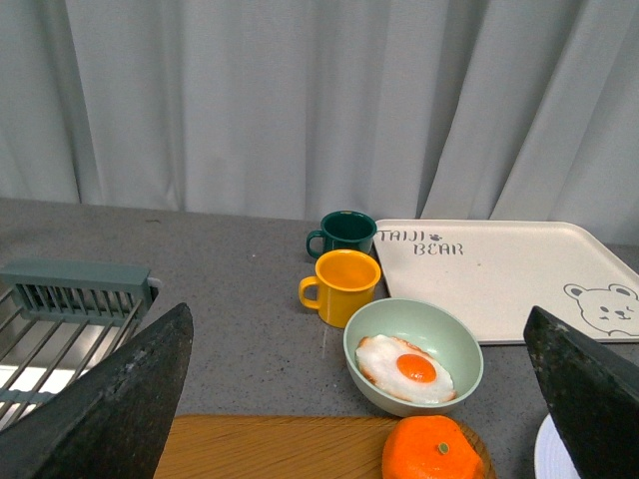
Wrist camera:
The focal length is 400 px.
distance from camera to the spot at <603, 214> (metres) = 0.661
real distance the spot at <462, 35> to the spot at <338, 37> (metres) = 0.167
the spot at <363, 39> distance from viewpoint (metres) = 0.527
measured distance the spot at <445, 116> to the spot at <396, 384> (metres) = 0.404
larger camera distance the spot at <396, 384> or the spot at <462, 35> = spot at <462, 35>
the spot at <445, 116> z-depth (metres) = 0.590
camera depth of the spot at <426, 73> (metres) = 0.540
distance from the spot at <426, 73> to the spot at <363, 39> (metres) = 0.097
